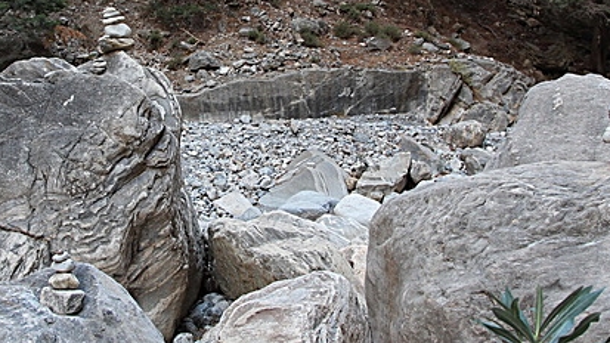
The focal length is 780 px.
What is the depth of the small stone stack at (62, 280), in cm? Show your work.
Edges: (63, 251), (63, 315)
Real size ≈ 24.4 cm
Size in pixels = 315 - 251 = 64 px
Depth = focal length * real size / size in pixels = 780 * 24.4 / 64 = 297.4 cm
